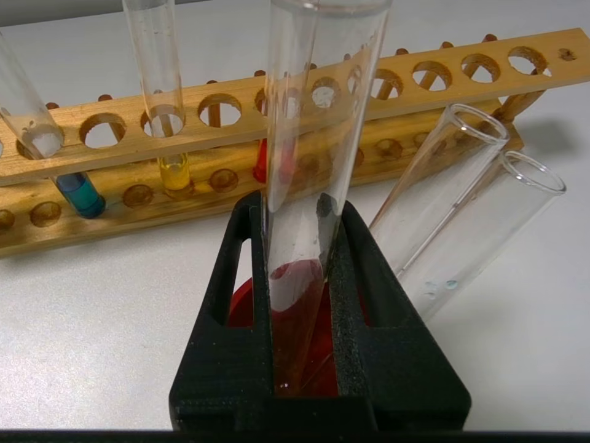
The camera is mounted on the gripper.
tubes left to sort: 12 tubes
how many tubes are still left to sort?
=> there are 12 tubes left to sort.
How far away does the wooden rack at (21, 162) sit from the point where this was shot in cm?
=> 17.6
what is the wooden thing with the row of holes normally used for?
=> holding test tubes upright
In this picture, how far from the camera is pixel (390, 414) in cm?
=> 6.7
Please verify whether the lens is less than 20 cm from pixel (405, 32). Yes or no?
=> No
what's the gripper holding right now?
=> it's holding a clear glass test tube between its black fingers.
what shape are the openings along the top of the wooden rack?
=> the openings are round.
